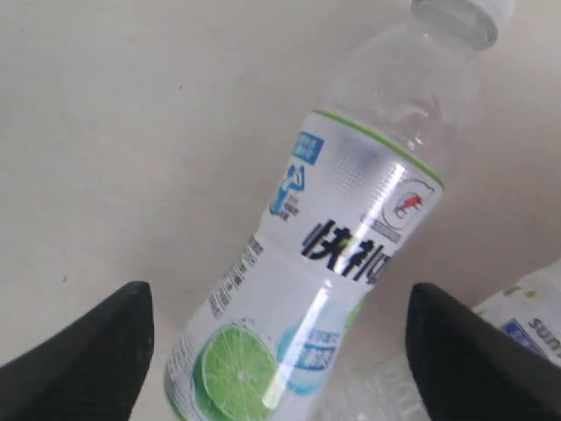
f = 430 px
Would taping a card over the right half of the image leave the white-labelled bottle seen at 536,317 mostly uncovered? No.
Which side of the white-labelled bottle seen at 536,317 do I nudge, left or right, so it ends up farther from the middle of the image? Left.
